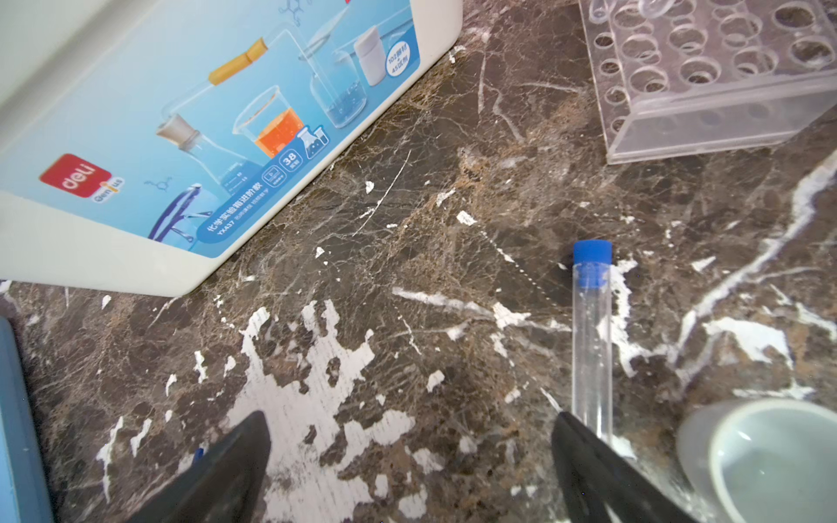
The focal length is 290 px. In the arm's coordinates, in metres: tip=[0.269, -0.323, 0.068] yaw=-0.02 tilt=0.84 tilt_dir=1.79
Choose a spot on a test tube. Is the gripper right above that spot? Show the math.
Test tube: at (594, 251)
Going straight down, the gripper lands at: (434, 410)
Offset right in the image ≈ 0.081 m
Offset up in the image ≈ 0.066 m
Image right, in the arm's axes = (cos(yaw), sin(yaw)) = (cos(-0.02), sin(-0.02)) = (1.000, -0.020)
Image up, in the arm's axes = (-sin(yaw), cos(yaw)) = (0.020, 1.000)
Move = offset right * image right + offset up * image up = 0.081 * (1.000, -0.020) + 0.066 * (0.020, 1.000) = (0.082, 0.064) m
New position = tip + move = (0.269, -0.323) + (0.082, 0.064) = (0.351, -0.259) m
Length of the move = sqrt(0.082^2 + 0.064^2) = 0.104 m
Lined up (within 0.02 m)? 0.104 >= 0.02, so no
